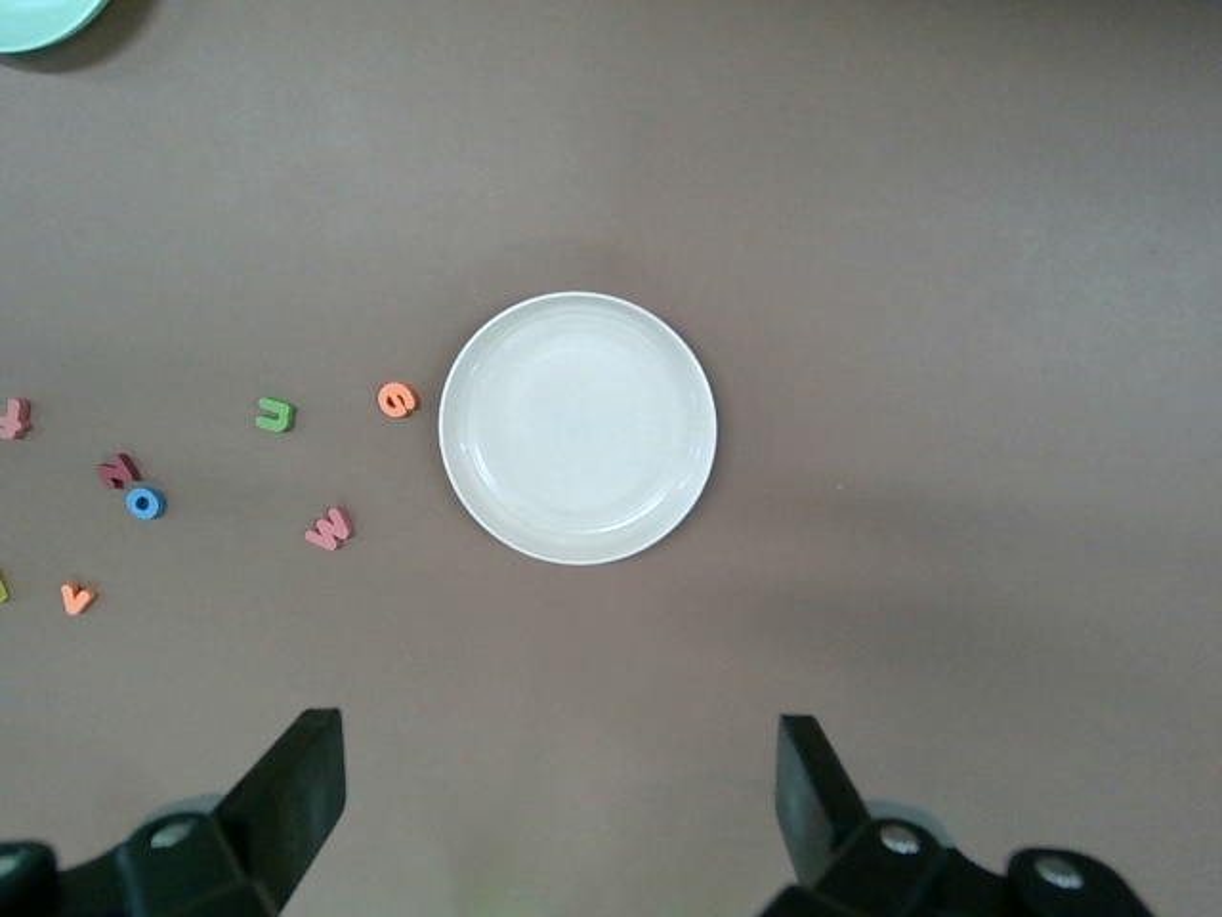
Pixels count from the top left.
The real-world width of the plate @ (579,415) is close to 199 millimeters.
